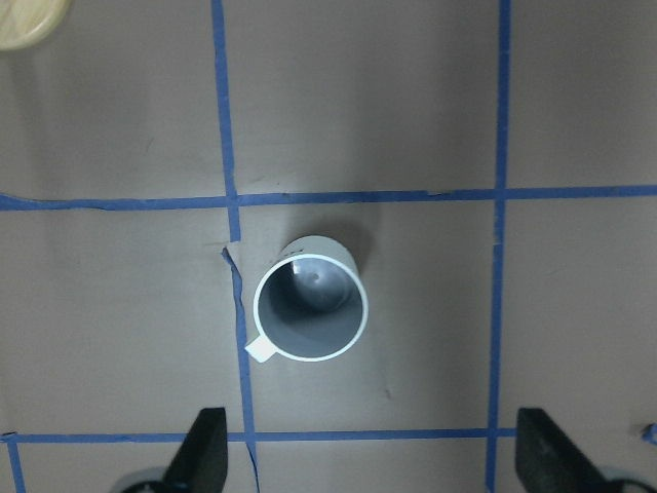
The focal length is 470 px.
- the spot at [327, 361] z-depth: 428 mm
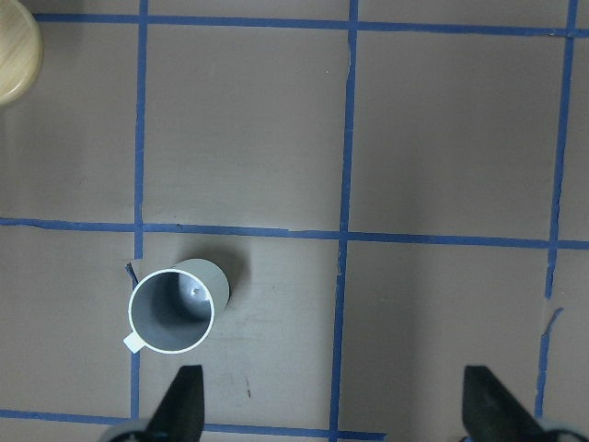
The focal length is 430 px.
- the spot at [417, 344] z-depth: 502 mm
